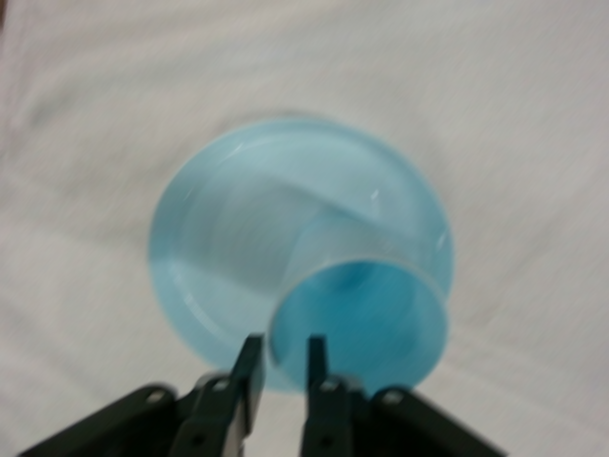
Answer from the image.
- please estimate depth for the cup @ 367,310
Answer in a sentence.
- The distance between the lens and the cup @ 367,310 is 8.3 in.
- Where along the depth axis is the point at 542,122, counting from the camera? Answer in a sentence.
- From where the picture was taken, the point at 542,122 is about 7.9 in away.
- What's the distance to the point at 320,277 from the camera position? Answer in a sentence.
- Measured from the camera, the point at 320,277 is 9.2 in away.
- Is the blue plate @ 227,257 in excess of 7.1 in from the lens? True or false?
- True.
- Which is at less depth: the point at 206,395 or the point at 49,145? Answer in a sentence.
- Comparing the point at 206,395 with the point at 49,145, the nearer to the camera is the point at 206,395.
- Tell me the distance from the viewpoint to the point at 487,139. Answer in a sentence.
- Seen from the camera, the point at 487,139 lies at a depth of 8.1 in.
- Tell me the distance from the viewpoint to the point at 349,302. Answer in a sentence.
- The camera sees the point at 349,302 at a depth of 8.8 in.
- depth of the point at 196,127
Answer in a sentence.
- From the lens, the point at 196,127 is about 8.2 in away.
